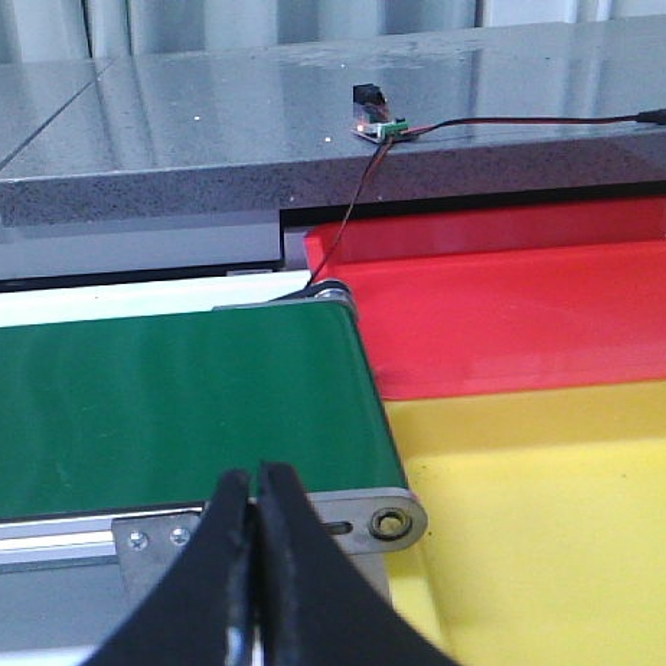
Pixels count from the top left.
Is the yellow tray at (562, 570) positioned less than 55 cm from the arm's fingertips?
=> Yes
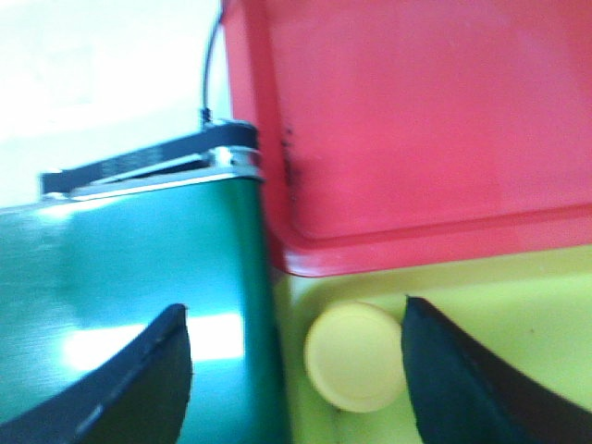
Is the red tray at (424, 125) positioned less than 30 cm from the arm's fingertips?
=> Yes
